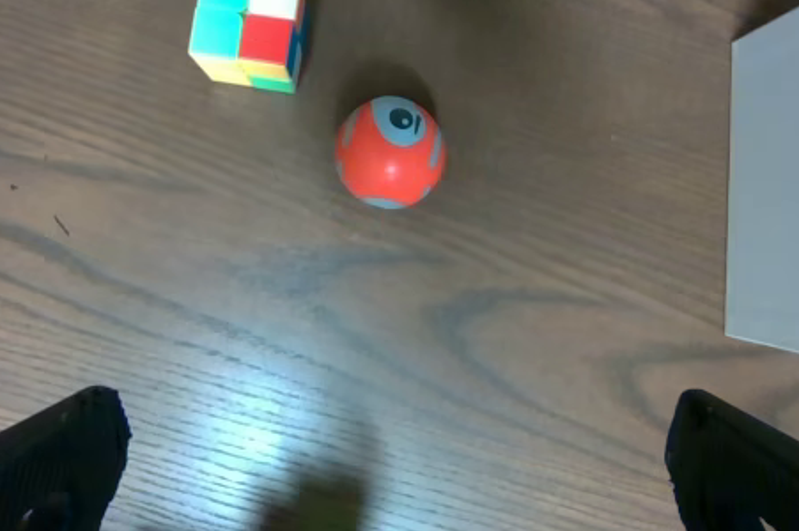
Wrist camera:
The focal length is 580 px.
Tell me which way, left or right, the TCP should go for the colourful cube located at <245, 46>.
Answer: left
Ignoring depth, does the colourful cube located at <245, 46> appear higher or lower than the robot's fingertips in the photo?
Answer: higher
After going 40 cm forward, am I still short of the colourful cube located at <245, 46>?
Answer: no
